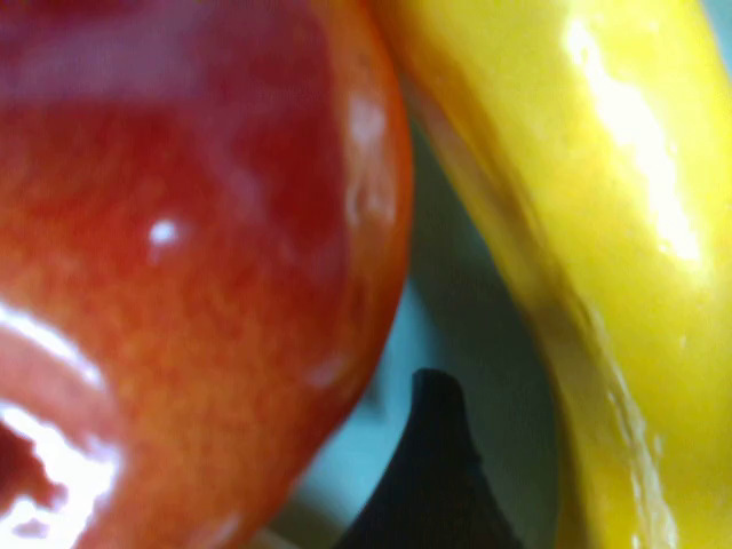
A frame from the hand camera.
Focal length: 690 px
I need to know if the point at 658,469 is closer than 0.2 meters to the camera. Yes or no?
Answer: yes
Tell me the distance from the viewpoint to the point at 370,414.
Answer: approximately 0.131 meters
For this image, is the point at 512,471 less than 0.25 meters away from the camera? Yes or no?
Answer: yes
